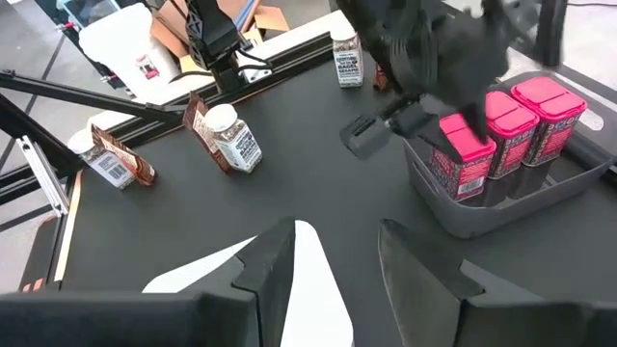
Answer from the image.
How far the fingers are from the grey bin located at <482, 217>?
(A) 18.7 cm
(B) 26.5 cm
B
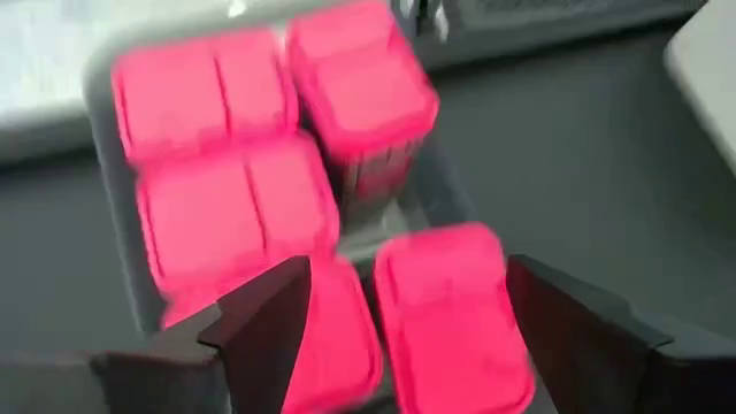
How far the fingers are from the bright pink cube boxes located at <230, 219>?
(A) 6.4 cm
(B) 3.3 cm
A
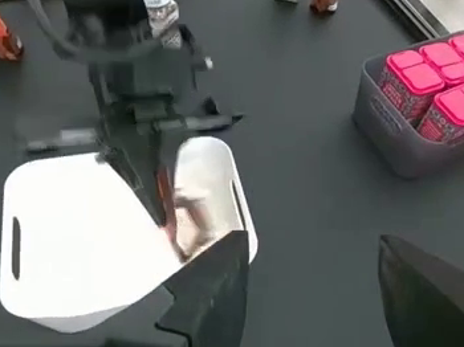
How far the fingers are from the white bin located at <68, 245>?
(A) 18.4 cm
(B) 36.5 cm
B
